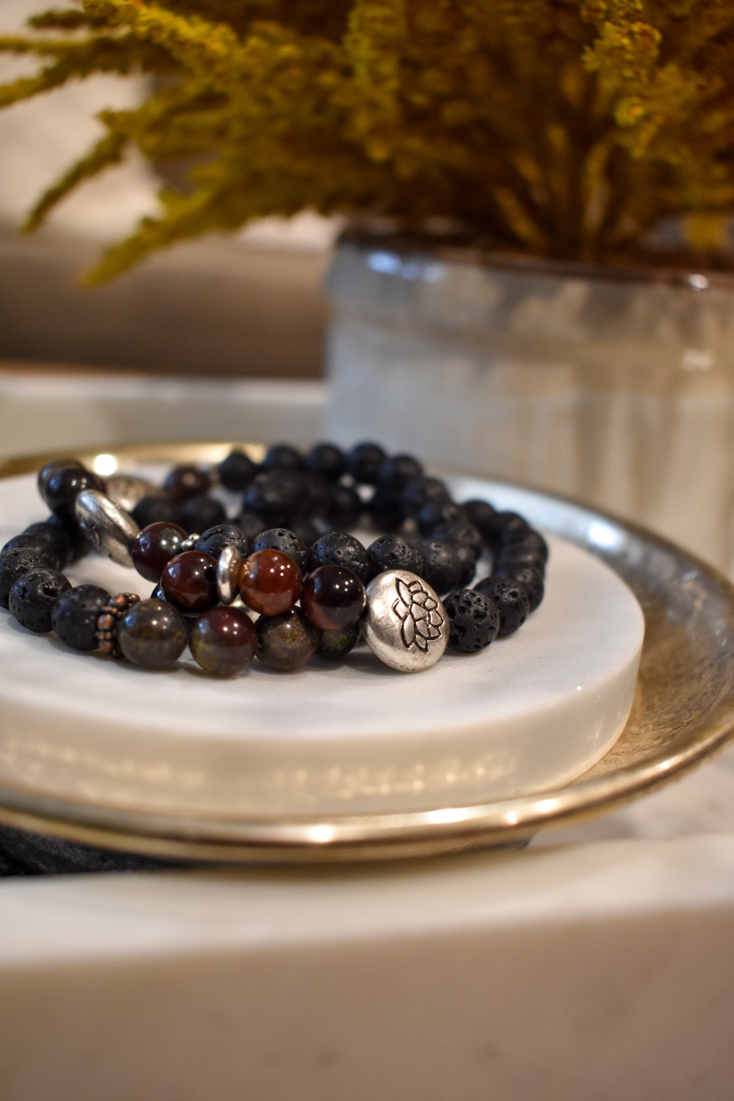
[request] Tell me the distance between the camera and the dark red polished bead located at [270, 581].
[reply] Somewhere near 163 mm.
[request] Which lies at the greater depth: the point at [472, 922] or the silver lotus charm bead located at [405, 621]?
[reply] The silver lotus charm bead located at [405, 621] is further.
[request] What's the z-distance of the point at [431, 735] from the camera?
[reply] 149 mm from the camera.
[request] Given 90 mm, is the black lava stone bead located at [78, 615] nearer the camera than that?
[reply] No.
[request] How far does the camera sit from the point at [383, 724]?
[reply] 149 mm.
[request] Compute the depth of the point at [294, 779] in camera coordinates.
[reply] Estimated at 146 mm.
